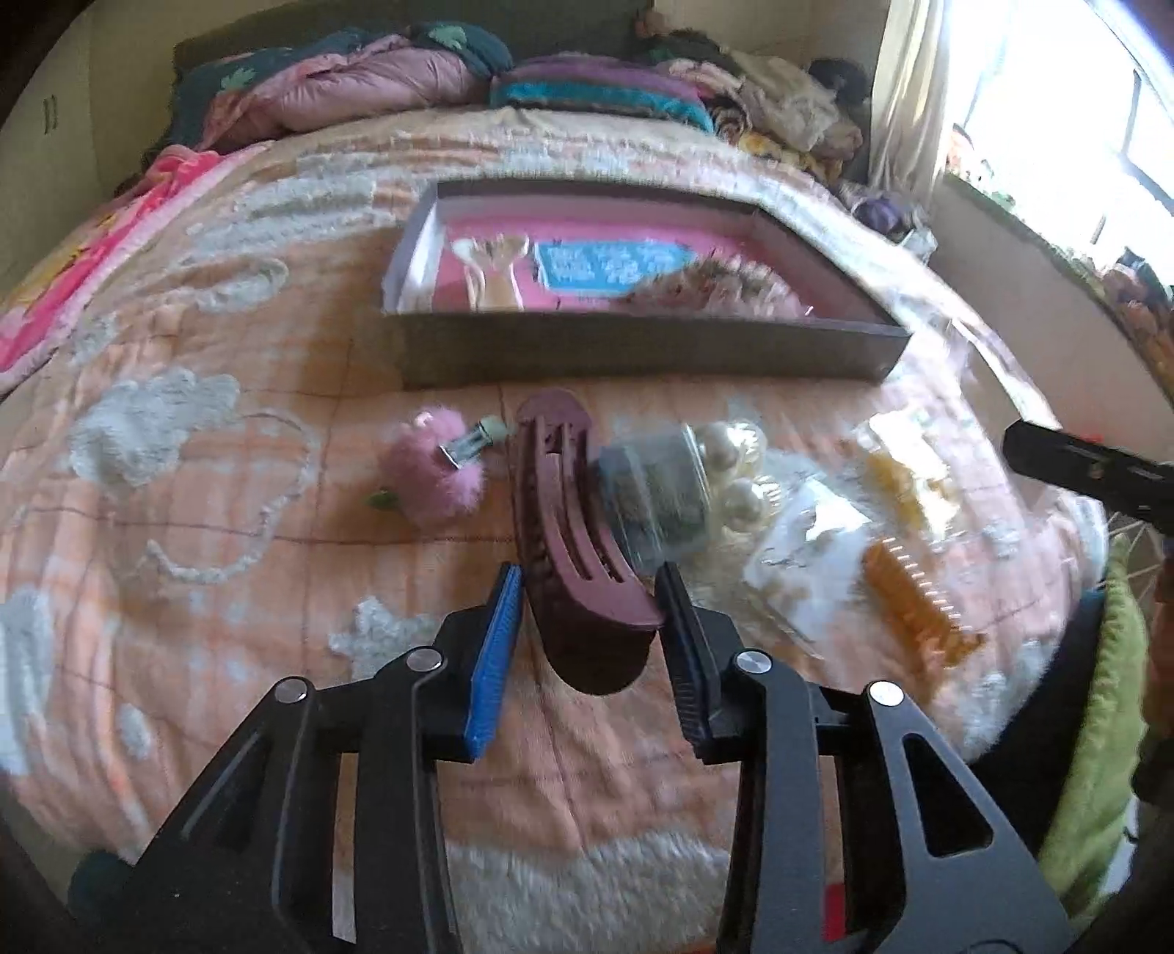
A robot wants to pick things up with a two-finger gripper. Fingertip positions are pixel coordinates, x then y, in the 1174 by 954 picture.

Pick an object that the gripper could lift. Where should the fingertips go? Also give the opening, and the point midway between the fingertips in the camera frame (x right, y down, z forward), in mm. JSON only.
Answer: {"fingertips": [[409, 418], [522, 552]], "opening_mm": 73, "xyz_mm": [-45, 4, 155]}

